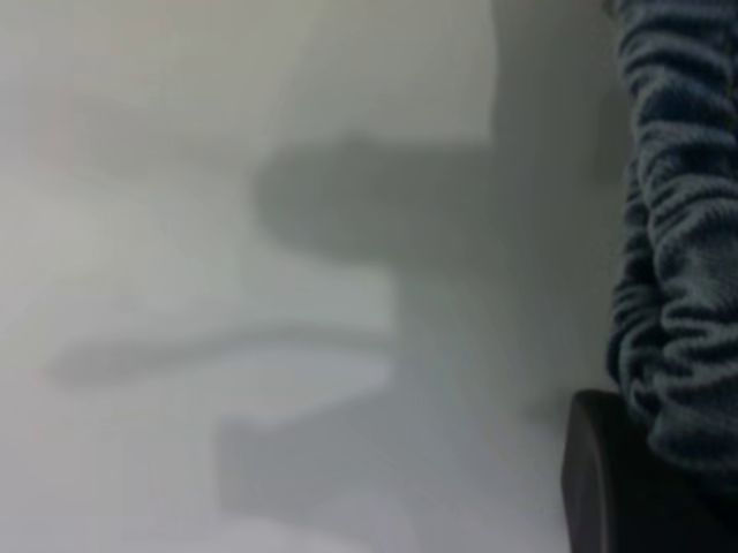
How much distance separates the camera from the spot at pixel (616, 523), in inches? 3.5 in
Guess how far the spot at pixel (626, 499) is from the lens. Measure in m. 0.093 m
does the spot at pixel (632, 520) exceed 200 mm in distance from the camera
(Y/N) N
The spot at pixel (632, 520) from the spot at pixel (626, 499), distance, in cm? 0.5 cm
